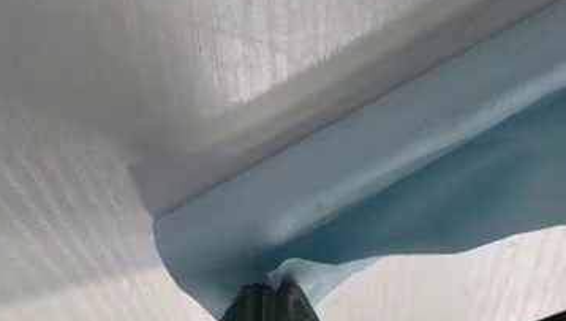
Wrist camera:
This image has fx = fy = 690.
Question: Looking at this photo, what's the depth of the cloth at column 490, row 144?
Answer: about 15.1 cm

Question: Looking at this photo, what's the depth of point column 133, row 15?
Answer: about 11.6 cm

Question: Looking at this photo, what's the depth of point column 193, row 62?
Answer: about 12.6 cm

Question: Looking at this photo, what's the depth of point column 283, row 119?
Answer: about 14.4 cm

